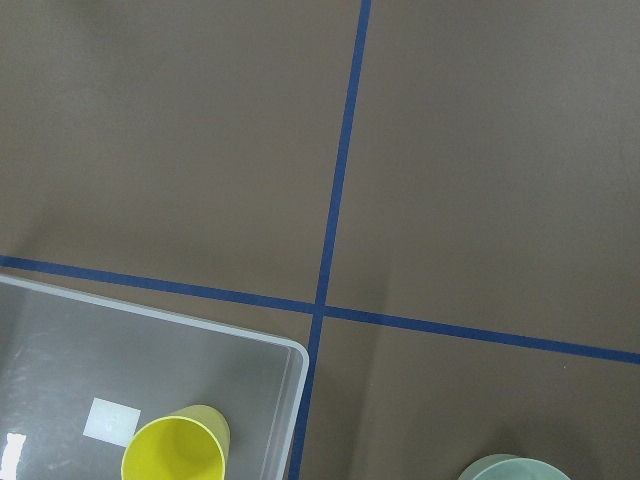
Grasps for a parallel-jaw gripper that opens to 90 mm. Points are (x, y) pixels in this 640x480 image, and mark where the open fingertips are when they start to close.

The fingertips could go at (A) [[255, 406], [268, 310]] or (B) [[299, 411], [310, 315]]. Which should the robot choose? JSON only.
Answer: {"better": "B", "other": "misses"}

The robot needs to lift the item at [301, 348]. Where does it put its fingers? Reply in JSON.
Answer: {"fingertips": [[284, 370], [323, 362]]}

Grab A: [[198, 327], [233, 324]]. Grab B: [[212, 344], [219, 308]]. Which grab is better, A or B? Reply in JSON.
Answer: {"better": "B", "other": "finger_hits_object"}

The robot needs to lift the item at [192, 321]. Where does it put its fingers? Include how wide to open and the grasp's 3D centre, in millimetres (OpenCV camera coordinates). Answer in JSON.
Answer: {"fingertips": [[182, 335], [190, 304]], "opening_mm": 29, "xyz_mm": [-124, 72, 432]}

